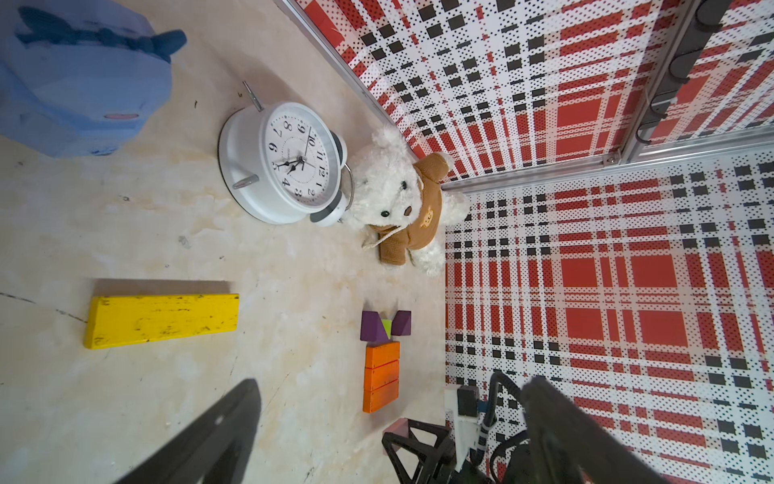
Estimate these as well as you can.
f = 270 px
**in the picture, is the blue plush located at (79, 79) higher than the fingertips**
yes

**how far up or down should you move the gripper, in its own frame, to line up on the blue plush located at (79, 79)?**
up by 3.6 inches

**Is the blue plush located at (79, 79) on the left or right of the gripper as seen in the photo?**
left

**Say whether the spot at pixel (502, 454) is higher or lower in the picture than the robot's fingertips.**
lower

